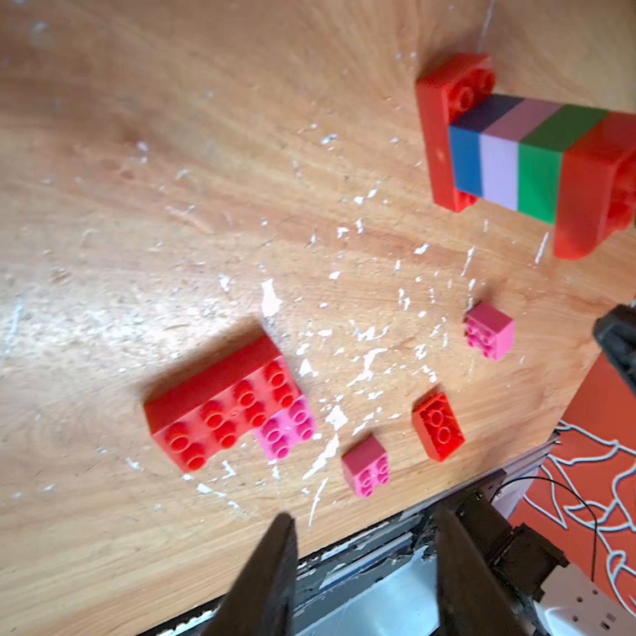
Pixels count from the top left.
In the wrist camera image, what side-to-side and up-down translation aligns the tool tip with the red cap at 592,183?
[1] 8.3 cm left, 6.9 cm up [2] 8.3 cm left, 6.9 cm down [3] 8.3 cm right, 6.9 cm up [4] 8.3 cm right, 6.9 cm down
[3]
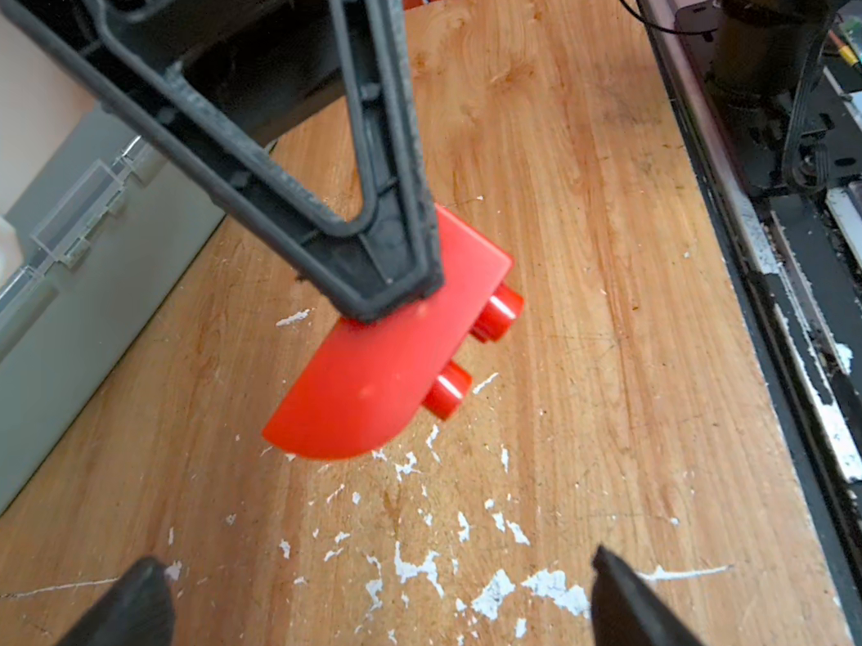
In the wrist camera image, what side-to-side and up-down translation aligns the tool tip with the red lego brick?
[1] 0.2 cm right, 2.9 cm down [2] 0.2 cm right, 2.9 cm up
[2]
